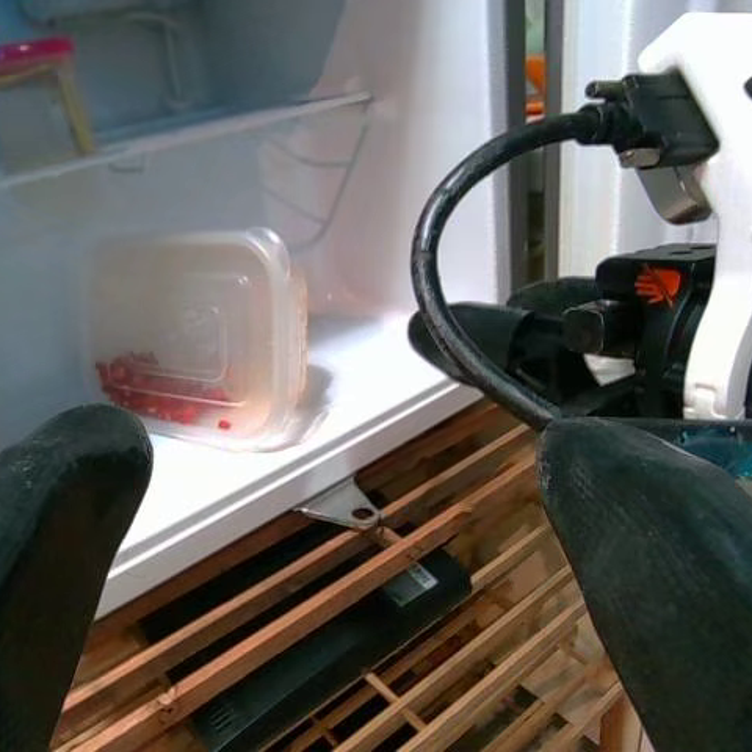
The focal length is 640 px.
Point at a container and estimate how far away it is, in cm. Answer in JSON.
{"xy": [198, 317], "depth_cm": 42.2}
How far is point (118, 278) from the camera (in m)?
0.457
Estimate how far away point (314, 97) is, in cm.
51.9
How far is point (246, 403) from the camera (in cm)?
40.7
